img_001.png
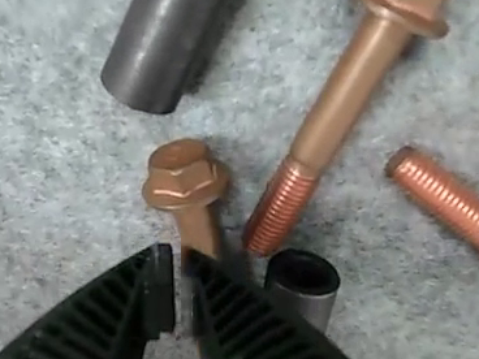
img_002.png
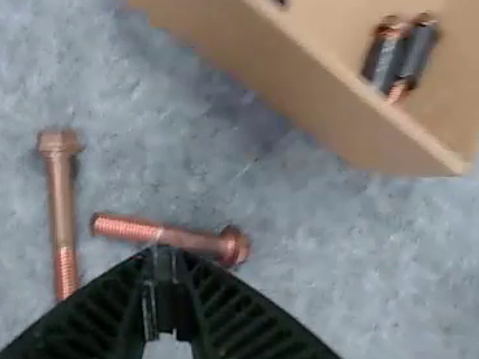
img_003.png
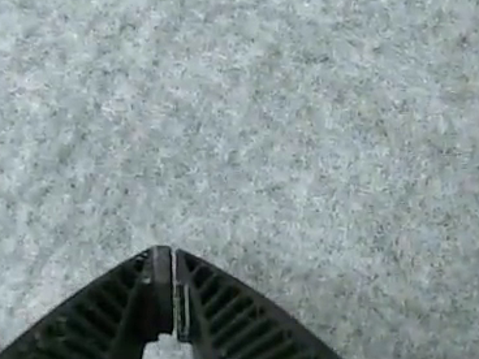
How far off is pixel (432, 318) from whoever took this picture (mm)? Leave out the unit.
161

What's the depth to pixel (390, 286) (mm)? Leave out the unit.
161

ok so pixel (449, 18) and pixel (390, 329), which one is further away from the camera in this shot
pixel (449, 18)

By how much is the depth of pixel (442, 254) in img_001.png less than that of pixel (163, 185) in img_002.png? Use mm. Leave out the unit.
105

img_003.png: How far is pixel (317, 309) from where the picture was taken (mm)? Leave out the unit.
156

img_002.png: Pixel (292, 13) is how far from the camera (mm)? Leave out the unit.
283

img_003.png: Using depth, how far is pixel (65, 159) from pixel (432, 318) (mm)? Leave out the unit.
106

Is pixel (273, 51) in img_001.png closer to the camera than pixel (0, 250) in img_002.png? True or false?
True.

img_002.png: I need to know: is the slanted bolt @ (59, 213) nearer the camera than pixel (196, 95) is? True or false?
True.

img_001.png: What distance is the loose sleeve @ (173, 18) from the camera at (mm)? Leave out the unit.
112

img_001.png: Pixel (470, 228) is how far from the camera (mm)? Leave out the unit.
137

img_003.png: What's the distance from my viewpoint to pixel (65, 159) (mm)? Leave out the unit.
156

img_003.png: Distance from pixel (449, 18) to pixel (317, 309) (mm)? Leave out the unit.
101

